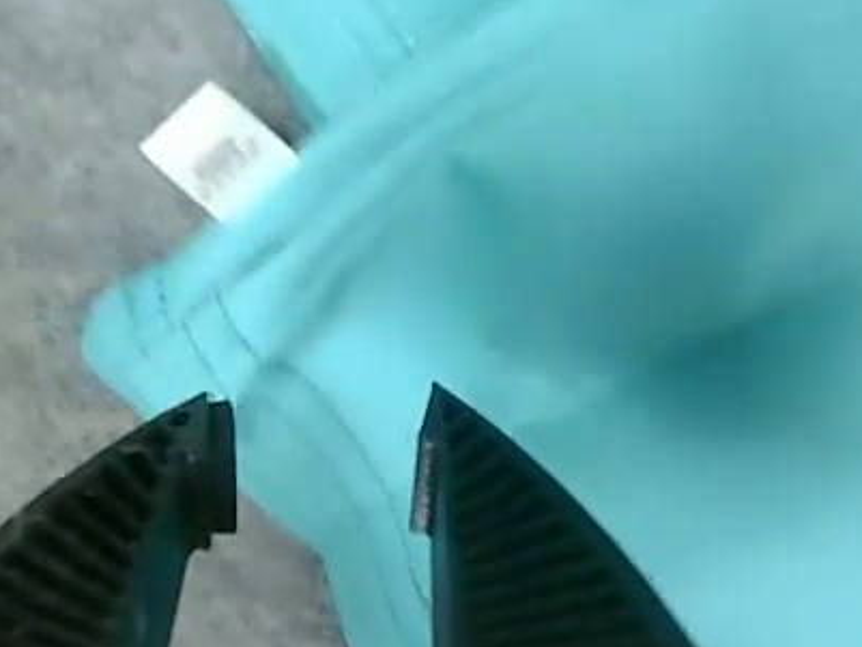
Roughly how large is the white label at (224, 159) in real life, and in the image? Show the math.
True size ~ 1.8 cm
Edges: (177, 111), (260, 195)
Size in the image = sqrt((260 - 177)**2 + (195 - 111)**2) = 118 px
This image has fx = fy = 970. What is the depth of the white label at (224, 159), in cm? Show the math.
Distance = focal length * true size / size in the image = 970 * 1.8 / 118 = 14.8 cm
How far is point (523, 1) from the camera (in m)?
0.139
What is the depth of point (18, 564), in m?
0.098
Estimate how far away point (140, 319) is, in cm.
16.2
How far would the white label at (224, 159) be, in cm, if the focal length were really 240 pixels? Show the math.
Distance = focal length * true size / size in the image = 240 * 1.8 / 118 = 3.7 cm
